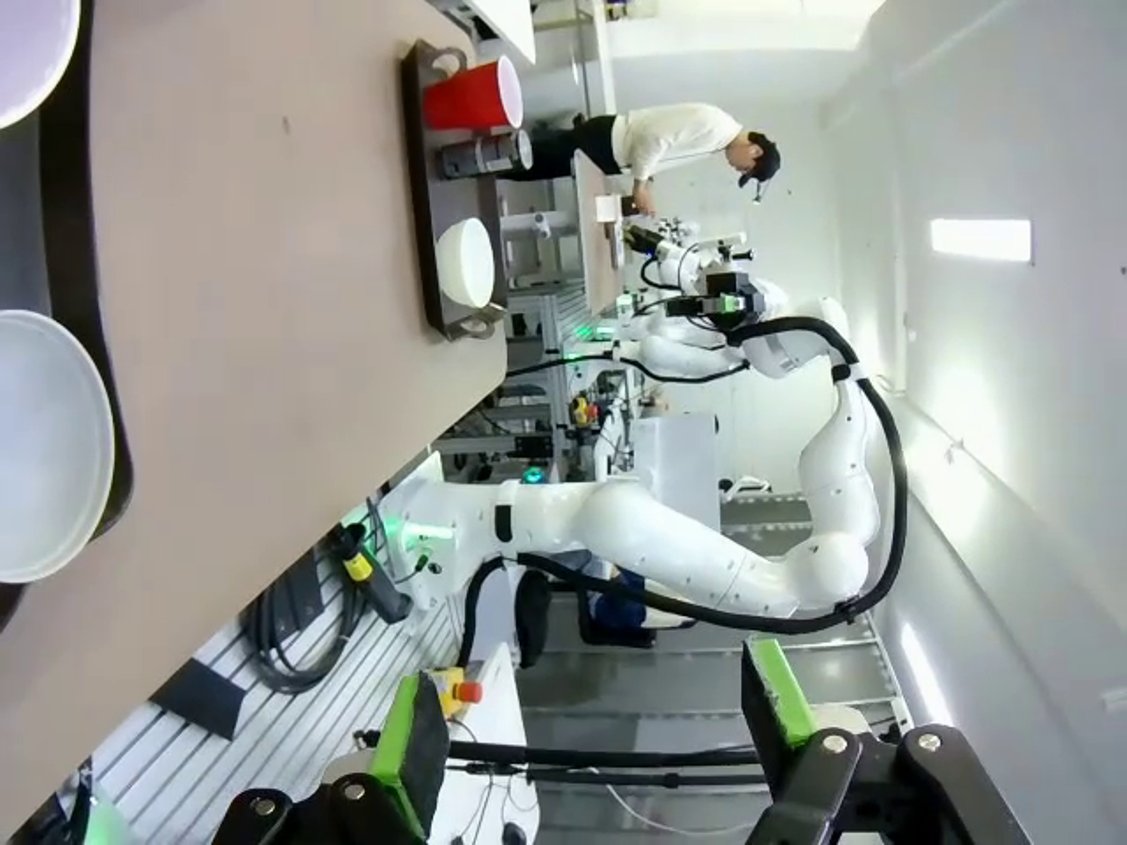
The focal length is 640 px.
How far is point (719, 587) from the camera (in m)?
0.908
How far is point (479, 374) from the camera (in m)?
0.976
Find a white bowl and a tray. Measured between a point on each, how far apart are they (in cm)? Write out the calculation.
White bowl: at (464, 250), depth ≈ 76.8 cm
Tray: at (441, 201), depth ≈ 77.6 cm
Offset in the image plane ≈ 7.8 cm
Depth offset = 77.6 - 76.8 = 0.8 cm
Total distance = sqrt(offset in the image plane^2 + depth offset^2) = sqrt(7.8^2 + 0.8^2) = 7.8 cm
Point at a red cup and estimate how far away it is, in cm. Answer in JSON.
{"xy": [479, 97], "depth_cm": 70.3}
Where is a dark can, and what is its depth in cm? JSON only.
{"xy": [495, 154], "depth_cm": 76.5}
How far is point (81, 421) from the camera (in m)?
0.249
